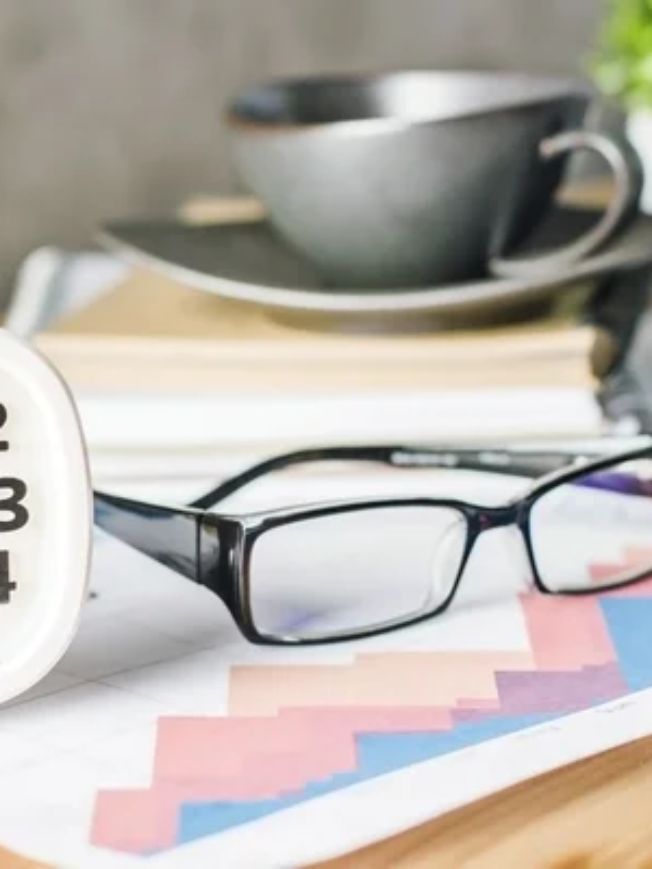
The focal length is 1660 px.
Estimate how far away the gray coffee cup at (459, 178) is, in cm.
76.6
